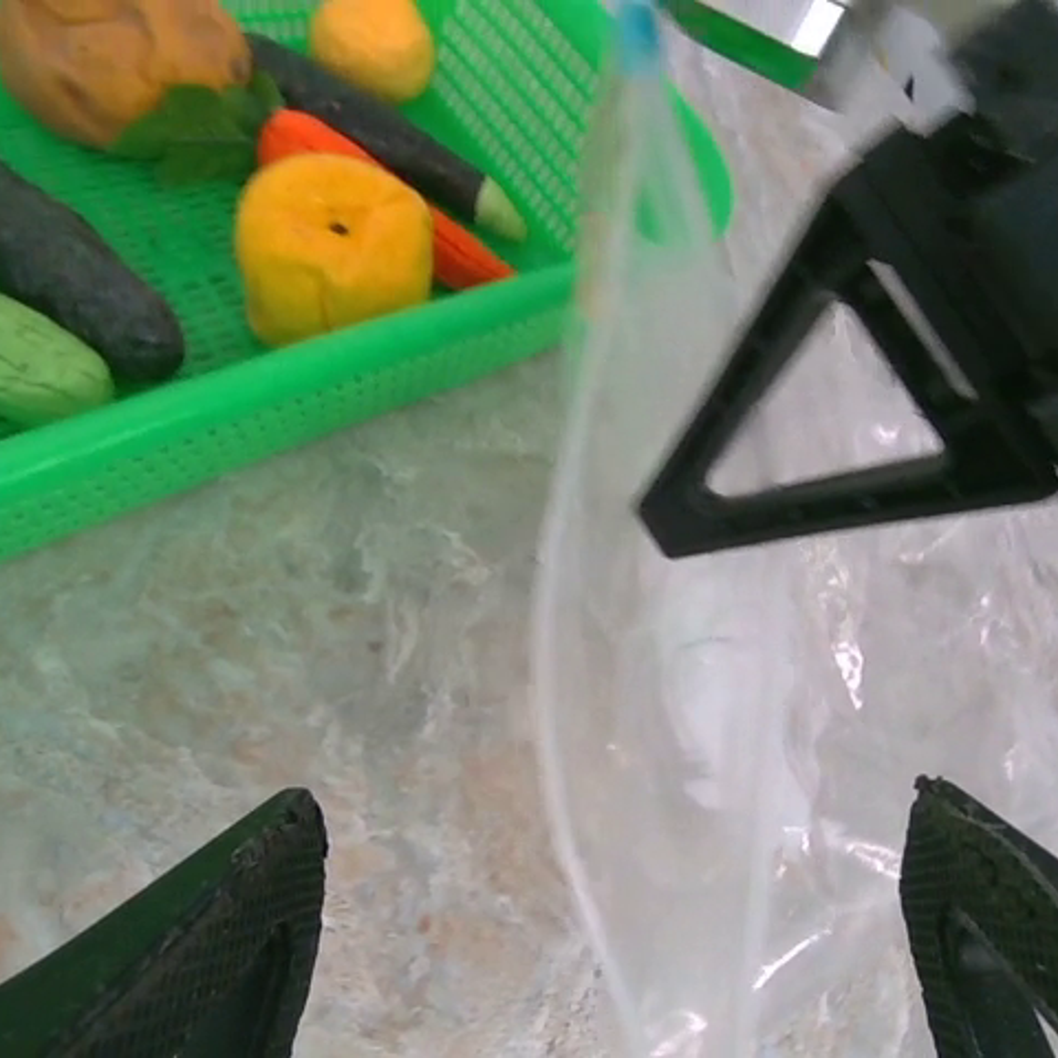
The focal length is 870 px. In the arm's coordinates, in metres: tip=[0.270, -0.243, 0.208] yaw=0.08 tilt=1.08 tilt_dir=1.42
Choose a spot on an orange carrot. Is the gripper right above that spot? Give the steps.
Orange carrot: at (466, 263)
Where the gripper would land: (350, 973)
Gap right in the picture ≈ 0.005 m
Gap up in the picture ≈ 0.271 m
Picture right, in the arm's axes = (cos(yaw), sin(yaw)) = (cos(0.08), sin(0.08)) = (0.997, 0.080)
Picture up, in the arm's axes = (-sin(yaw), cos(yaw)) = (-0.080, 0.997)
Move = gap right × picture right + gap up × picture up = 0.005 × (0.997, 0.080) + 0.271 × (-0.080, 0.997) = (-0.017, 0.271) m
Goal = tip + move = (0.270, -0.243) + (-0.017, 0.271) = (0.253, 0.028) m
Distance to move = √((-0.017)² + 0.271²) = 0.272 m
Lined up (within 0.02 m)? 0.272 ≥ 0.02, so no
